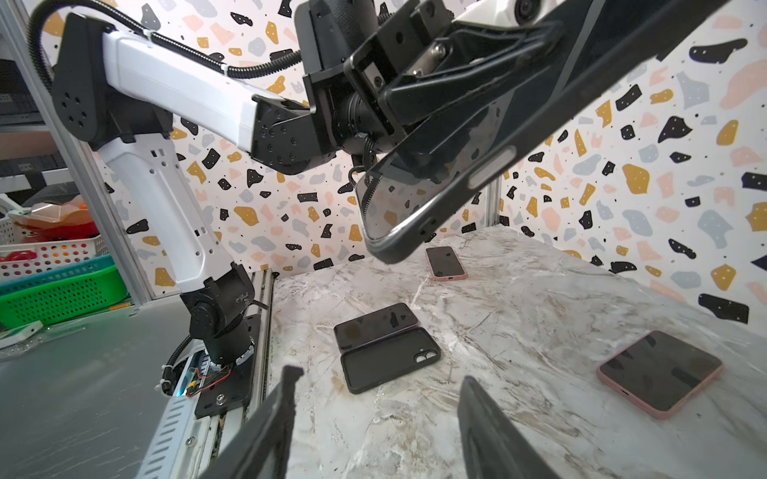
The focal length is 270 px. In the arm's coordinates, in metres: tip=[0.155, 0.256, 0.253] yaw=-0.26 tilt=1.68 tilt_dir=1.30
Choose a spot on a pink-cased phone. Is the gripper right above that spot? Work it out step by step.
Pink-cased phone: pixel (661, 414)
Where the gripper would land: below the image
Gap right in the image: about 0.309 m
Gap up in the image: about 0.148 m
Image right, in the arm's axes = (cos(yaw), sin(yaw)) = (cos(-0.26), sin(-0.26)) = (0.966, -0.257)
Image up, in the arm's axes = (-sin(yaw), cos(yaw)) = (0.257, 0.966)
Move = gap right * image right + gap up * image up = 0.309 * (0.966, -0.257) + 0.148 * (0.257, 0.966) = (0.337, 0.064) m
Goal = tip + move = (0.155, 0.256) + (0.337, 0.064) = (0.492, 0.320) m
Length of the move = sqrt(0.337^2 + 0.064^2) = 0.343 m
Lined up (within 0.02 m)? 0.343 >= 0.02, so no
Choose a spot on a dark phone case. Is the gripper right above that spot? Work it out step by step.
Dark phone case: pixel (382, 361)
Where the gripper would land: below the image
Gap right in the image: about -0.009 m
Gap up in the image: about 0.257 m
Image right, in the arm's axes = (cos(yaw), sin(yaw)) = (cos(-0.26), sin(-0.26)) = (0.966, -0.257)
Image up, in the arm's axes = (-sin(yaw), cos(yaw)) = (0.257, 0.966)
Move = gap right * image right + gap up * image up = -0.009 * (0.966, -0.257) + 0.257 * (0.257, 0.966) = (0.057, 0.251) m
Goal = tip + move = (0.155, 0.256) + (0.057, 0.251) = (0.212, 0.507) m
Length of the move = sqrt(0.057^2 + 0.251^2) = 0.257 m
Lined up (within 0.02 m)? 0.257 >= 0.02, so no
